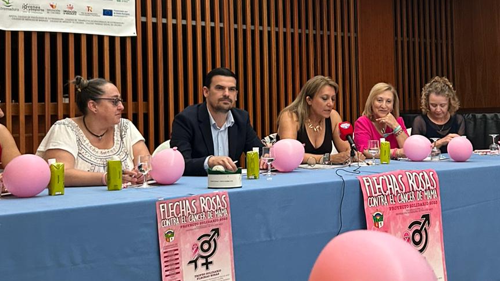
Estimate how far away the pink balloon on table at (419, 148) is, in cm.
386.5
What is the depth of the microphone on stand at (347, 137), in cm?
395.9
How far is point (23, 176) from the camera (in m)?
2.529
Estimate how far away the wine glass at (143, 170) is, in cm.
299.0
